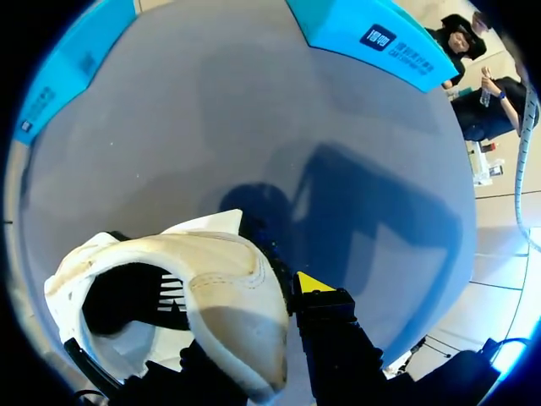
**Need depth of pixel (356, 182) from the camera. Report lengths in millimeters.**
203 mm.

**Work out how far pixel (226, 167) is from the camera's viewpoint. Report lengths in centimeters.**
Close to 16.6 cm.

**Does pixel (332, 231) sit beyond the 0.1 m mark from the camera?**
yes

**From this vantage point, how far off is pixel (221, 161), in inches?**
The camera is 6.5 in from pixel (221, 161).

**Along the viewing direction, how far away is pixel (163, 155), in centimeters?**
It's roughly 14.9 cm from the lens.

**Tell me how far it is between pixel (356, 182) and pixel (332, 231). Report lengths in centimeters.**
roughly 6.8 cm

